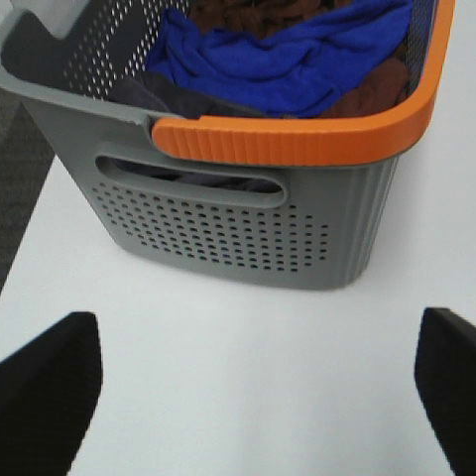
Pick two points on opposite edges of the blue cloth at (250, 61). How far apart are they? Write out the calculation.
Real size ≈ 23.4 cm
Edge pixels: (146, 67), (387, 55)
Apparent size = √((387 − 146)² + (67 − 55)²) = 241 px
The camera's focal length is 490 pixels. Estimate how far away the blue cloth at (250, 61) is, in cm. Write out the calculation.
Distance = focal length × real size / apparent size = 490 × 23.4 / 241 = 47.6 cm
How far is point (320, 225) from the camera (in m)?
0.315
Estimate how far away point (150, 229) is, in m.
0.371
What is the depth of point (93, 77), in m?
0.400
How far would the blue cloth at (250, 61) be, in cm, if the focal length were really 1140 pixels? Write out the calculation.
Distance = focal length × real size / apparent size = 1140 × 23.4 / 241 = 110.7 cm
